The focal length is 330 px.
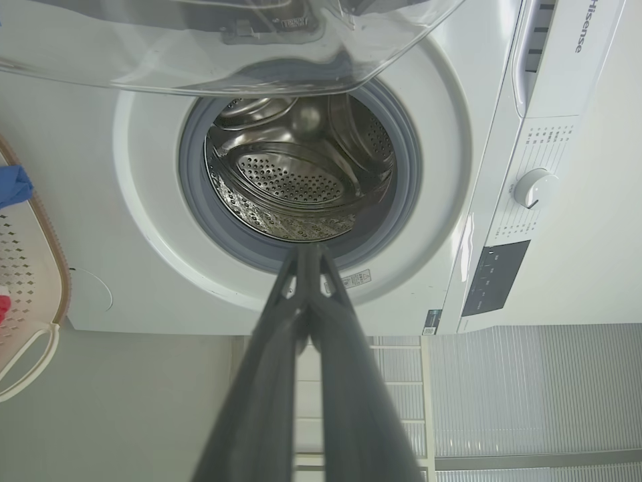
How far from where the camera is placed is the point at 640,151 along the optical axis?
46.8cm

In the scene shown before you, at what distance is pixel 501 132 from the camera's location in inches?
16.76

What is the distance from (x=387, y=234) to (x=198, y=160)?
11.86 inches

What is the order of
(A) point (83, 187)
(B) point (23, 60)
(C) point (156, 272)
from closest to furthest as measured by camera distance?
1. (B) point (23, 60)
2. (A) point (83, 187)
3. (C) point (156, 272)

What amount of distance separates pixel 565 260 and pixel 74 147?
2.619ft

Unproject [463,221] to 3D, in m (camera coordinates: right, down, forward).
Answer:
(0.215, -0.029, 0.496)

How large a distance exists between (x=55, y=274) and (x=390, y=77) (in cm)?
52.8

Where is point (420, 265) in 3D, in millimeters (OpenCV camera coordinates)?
(161, 39, 535)

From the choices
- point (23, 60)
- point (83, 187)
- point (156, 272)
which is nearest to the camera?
point (23, 60)

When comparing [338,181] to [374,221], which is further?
[338,181]

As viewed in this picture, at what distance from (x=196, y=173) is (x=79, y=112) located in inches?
6.18

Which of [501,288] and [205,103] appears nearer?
[205,103]

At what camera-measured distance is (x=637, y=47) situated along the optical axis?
386mm

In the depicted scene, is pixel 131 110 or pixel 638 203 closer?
pixel 131 110

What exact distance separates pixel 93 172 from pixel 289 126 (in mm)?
455

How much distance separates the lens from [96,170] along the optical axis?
44.4 centimetres

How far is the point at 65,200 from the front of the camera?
1.546 feet

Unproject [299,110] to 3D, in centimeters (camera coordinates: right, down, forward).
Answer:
(-5.3, -30.8, 76.7)

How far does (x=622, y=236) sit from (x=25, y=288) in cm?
95.3

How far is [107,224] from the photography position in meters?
0.494

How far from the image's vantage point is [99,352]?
2.477 feet

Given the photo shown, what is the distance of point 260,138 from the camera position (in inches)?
31.60

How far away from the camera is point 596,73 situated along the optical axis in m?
0.398
